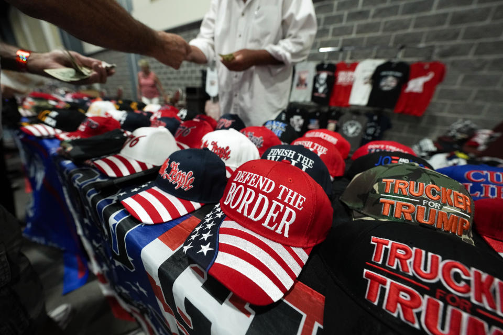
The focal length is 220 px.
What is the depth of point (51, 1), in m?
0.35
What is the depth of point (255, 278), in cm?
29.5
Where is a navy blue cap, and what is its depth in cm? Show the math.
Position in the image: (302, 163)
Edge pixels: (271, 146), (331, 179)
Size in pixels = √((331 - 271)² + (179 - 146)²) = 68 px
True size ≈ 15.2 cm
Depth = focal length · true size / size in pixels = 220 · 15.2 / 68 = 49.2 cm
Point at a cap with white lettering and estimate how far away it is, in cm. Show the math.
Position in the image: (261, 230)
Edge pixels: (220, 282), (306, 174)
Size in pixels = √((306 - 220)² + (282 - 174)²) = 138 px
True size ≈ 21.8 cm
Depth = focal length · true size / size in pixels = 220 · 21.8 / 138 = 34.8 cm
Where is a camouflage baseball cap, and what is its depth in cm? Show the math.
Position in the image: (413, 198)
Edge pixels: (350, 183), (472, 212)
Size in pixels = √((472 - 350)² + (212 - 183)²) = 125 px
True size ≈ 21.2 cm
Depth = focal length · true size / size in pixels = 220 · 21.2 / 125 = 37.3 cm
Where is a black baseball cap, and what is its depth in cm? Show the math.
Position in the image: (383, 160)
Edge pixels: (351, 165), (424, 159)
Size in pixels = √((424 - 351)² + (165 - 159)²) = 73 px
True size ≈ 17.4 cm
Depth = focal length · true size / size in pixels = 220 · 17.4 / 73 = 52.4 cm
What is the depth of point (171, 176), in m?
0.47
